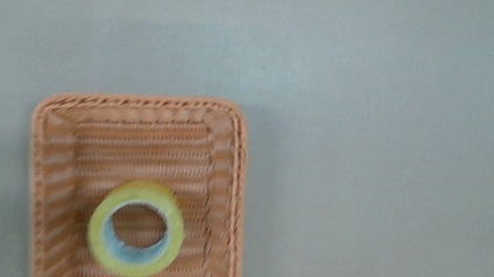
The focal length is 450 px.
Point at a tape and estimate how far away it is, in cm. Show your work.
Pixel: (127, 261)
Endpoints: (135, 181), (135, 276)
Apparent size = 276 − 181 = 95 px
Actual size ≈ 11.6 cm
Depth = focal length × actual size / apparent size = 450 × 11.6 / 95 = 54.9 cm
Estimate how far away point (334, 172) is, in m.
0.60
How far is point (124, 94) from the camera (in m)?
0.51
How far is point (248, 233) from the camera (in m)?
0.59
